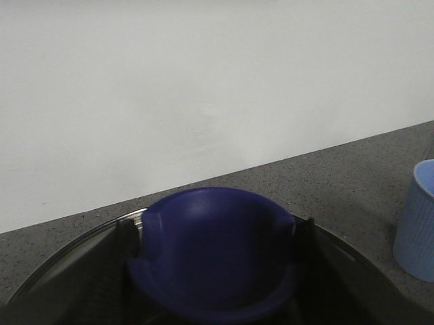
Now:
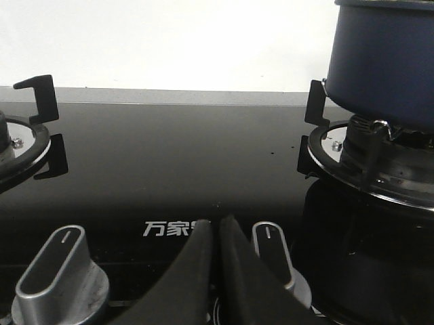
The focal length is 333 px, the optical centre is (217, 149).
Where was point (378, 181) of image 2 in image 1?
out of view
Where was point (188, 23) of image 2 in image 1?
out of view
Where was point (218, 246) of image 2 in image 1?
on the gripper
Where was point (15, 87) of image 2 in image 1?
out of view
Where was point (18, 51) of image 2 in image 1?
out of view
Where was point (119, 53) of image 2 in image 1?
out of view
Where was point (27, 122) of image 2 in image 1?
out of view
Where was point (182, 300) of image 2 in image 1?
on the gripper
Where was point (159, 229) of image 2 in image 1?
out of view
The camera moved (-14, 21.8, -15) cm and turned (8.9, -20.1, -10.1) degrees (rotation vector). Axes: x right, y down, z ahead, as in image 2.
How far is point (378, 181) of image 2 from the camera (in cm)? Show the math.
Same point in image 1: out of view, so can't triangulate
Depth by eye ~ 27.8 cm
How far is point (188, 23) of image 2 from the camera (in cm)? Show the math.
Same point in image 1: out of view, so can't triangulate
Depth by eye ~ 51.1 cm
